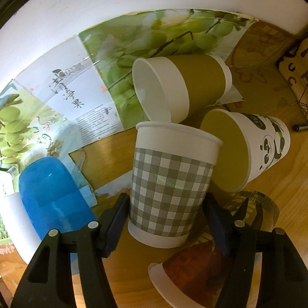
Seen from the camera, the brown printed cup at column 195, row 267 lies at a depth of 3.0 inches.
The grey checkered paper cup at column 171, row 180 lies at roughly 3.3 inches from the camera.
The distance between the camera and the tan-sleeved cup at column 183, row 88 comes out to 3.9 inches.
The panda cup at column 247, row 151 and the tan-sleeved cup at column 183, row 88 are 2.5 inches apart.
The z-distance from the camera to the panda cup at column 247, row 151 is 3.2 inches.
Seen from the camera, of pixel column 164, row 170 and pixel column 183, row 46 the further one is pixel column 183, row 46.
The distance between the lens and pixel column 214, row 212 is 3.3 inches.
